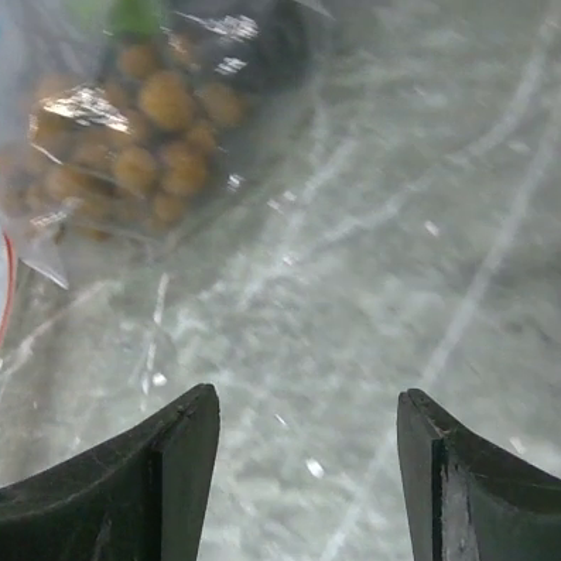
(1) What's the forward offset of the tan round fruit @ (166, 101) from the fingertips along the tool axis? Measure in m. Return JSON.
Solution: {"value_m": 0.189}
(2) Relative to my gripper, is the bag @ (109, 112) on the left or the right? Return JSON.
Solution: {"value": "left"}
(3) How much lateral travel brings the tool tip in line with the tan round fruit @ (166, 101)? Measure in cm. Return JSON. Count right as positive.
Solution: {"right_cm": -8.1}
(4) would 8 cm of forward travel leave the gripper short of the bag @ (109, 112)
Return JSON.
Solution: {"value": true}
